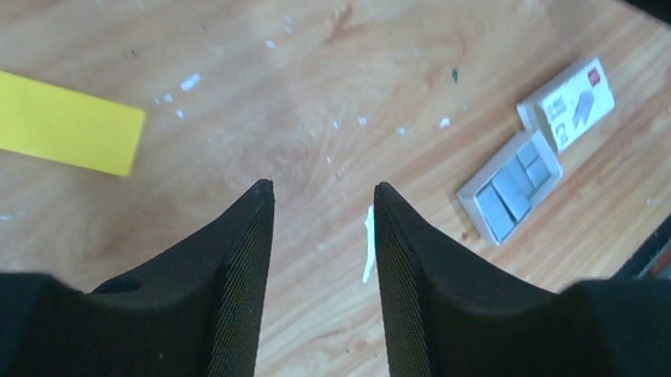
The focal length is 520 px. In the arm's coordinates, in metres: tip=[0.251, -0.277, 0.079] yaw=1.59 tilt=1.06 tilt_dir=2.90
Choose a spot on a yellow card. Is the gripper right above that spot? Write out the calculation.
Yellow card: at (43, 121)
Going straight down, the gripper lands at: (250, 192)
Error right in the picture ≈ -0.078 m
Error up in the picture ≈ 0.022 m
Picture right, in the arm's axes = (cos(yaw), sin(yaw)) = (cos(1.59), sin(1.59)) = (-0.019, 1.000)
Picture up, in the arm's axes = (-sin(yaw), cos(yaw)) = (-1.000, -0.019)
Move = error right · picture right + error up · picture up = -0.078 · (-0.019, 1.000) + 0.022 · (-1.000, -0.019) = (-0.021, -0.078) m
New position = tip + move = (0.251, -0.277) + (-0.021, -0.078) = (0.230, -0.355) m
Distance to move = √((-0.021)² + (-0.078)²) = 0.081 m
Lined up (within 0.02 m)? 0.081 ≥ 0.02, so no
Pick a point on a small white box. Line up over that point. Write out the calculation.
Small white box: at (571, 103)
Going straight down, the gripper lands at: (250, 192)
Error right in the picture ≈ 0.169 m
Error up in the picture ≈ 0.050 m
Picture right, in the arm's axes = (cos(yaw), sin(yaw)) = (cos(1.59), sin(1.59)) = (-0.019, 1.000)
Picture up, in the arm's axes = (-sin(yaw), cos(yaw)) = (-1.000, -0.019)
Move = error right · picture right + error up · picture up = 0.169 · (-0.019, 1.000) + 0.050 · (-1.000, -0.019) = (-0.053, 0.168) m
New position = tip + move = (0.251, -0.277) + (-0.053, 0.168) = (0.198, -0.109) m
Distance to move = √((-0.053)² + 0.168²) = 0.176 m
Already lined up (within 0.02 m)? 0.176 ≥ 0.02, so no
